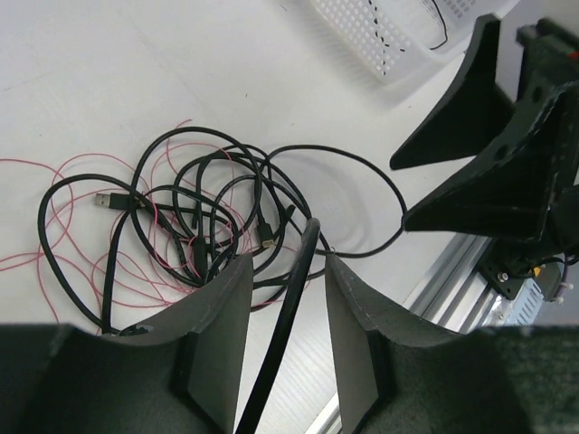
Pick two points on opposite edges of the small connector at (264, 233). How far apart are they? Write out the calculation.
True size ≈ 2.7 cm
Edge pixels: (262, 222), (268, 247)
Apparent size = √((268 − 262)² + (247 − 222)²) = 26 px
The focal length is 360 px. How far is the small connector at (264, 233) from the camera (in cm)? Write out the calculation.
Depth = focal length × true size ÷ apparent size = 360 × 2.7 ÷ 26 = 37.4 cm
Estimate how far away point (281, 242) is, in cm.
39.0
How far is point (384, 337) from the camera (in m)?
0.066
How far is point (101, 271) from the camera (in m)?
0.320
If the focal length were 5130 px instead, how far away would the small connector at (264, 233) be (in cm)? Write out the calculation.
Depth = focal length × true size ÷ apparent size = 5130 × 2.7 ÷ 26 = 532.7 cm
